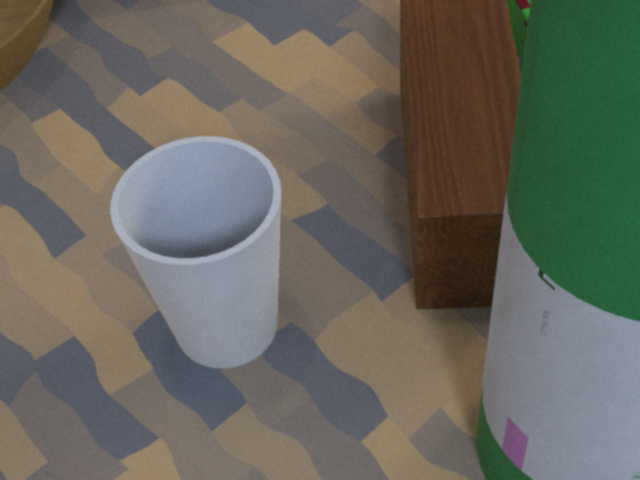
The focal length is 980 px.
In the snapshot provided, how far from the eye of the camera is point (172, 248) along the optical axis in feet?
1.457

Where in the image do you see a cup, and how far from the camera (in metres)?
(204,219), 0.444 metres

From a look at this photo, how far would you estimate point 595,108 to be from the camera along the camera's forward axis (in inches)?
8.83

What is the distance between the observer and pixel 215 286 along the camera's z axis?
0.388 metres

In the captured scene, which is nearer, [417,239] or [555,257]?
[555,257]

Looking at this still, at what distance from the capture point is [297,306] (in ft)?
1.537

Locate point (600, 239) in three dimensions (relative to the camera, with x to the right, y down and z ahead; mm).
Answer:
(72, 0, 252)

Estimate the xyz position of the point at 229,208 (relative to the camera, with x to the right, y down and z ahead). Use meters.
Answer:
(-0.040, -0.014, 0.439)

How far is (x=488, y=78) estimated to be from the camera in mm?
461

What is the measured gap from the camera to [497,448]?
14.82 inches

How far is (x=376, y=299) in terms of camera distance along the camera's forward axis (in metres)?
0.468

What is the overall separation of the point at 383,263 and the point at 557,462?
6.38 inches

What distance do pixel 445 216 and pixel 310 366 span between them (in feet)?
0.313

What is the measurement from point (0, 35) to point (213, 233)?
9.80 inches

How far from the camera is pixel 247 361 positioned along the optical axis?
0.449 metres

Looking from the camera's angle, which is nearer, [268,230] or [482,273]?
[268,230]

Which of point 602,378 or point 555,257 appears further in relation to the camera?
point 602,378

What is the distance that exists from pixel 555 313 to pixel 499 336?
49 mm
